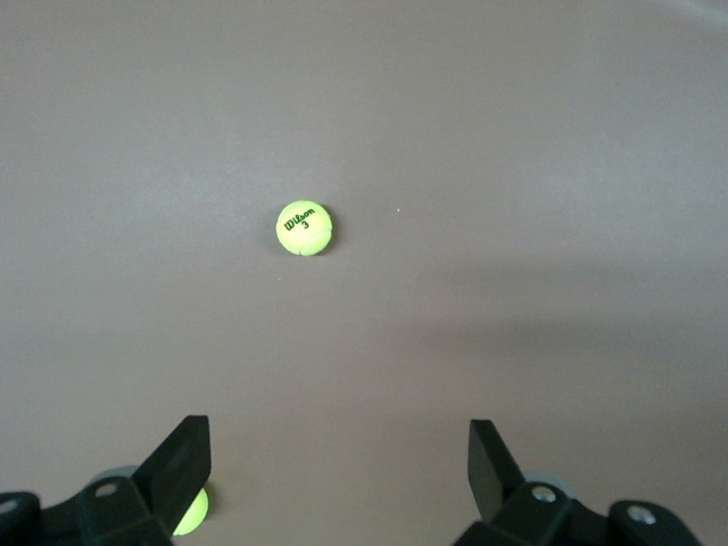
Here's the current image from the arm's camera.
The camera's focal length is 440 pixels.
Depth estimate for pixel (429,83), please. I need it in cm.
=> Close to 56.2 cm.
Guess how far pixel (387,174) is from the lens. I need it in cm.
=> That's 57.6 cm.
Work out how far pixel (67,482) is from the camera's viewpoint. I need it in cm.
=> It's about 63.1 cm away.
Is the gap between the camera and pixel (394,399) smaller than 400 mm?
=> no
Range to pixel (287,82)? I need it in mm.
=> Its depth is about 565 mm.
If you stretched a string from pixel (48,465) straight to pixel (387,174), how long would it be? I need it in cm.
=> It comes to 63.4 cm.
